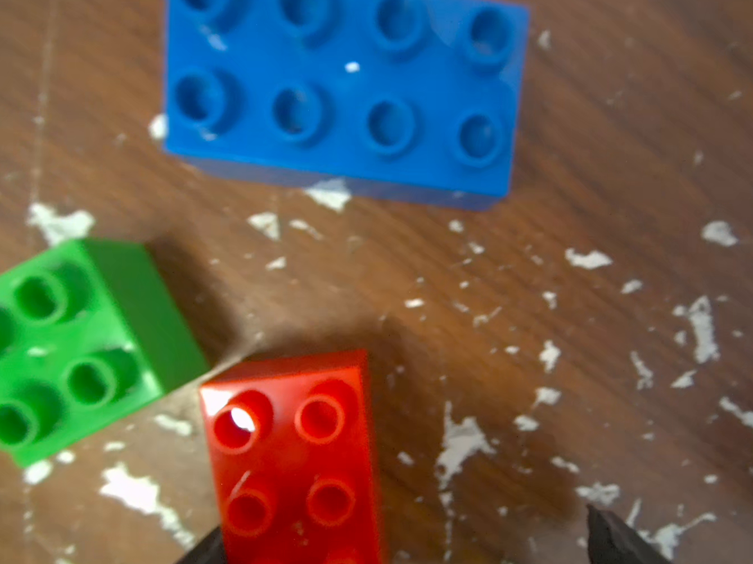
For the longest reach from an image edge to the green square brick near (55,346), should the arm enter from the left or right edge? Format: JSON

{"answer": "right"}

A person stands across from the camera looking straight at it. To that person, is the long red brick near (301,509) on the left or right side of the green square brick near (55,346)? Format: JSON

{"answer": "left"}

